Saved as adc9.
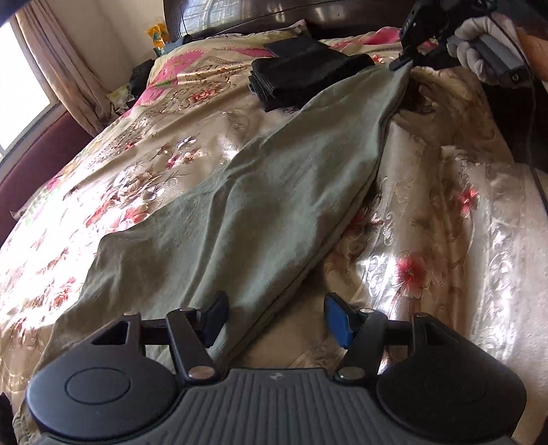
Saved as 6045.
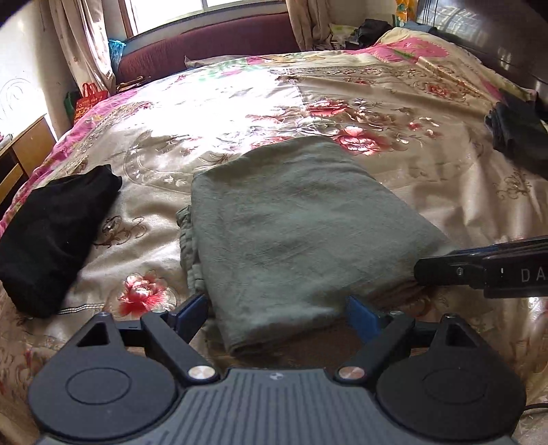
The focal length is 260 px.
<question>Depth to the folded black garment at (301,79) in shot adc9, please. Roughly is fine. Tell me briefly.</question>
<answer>Close to 39 cm.</answer>
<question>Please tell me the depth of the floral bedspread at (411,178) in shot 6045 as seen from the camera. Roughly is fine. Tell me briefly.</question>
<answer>Looks like 29 cm.</answer>
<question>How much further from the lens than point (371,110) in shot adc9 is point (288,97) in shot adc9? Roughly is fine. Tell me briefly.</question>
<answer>Something like 13 cm.</answer>
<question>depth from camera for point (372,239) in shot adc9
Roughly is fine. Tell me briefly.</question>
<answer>Depth: 18 cm.</answer>
